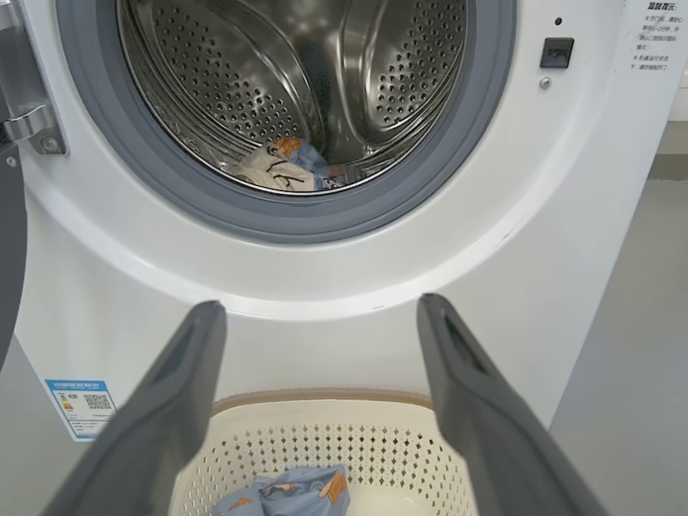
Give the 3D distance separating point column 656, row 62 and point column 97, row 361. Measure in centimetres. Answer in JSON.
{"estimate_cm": 55.1}

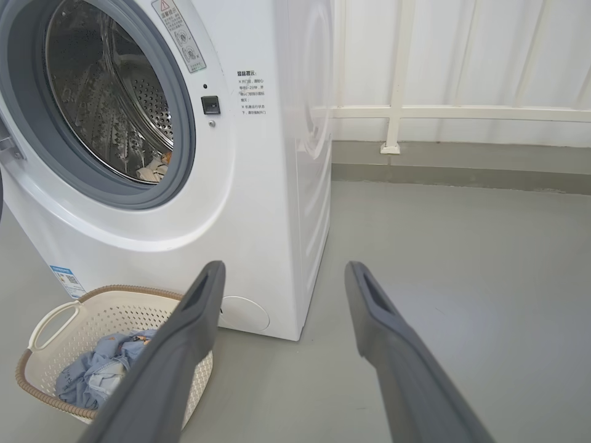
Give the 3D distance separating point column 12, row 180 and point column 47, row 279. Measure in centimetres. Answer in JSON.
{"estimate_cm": 41.1}

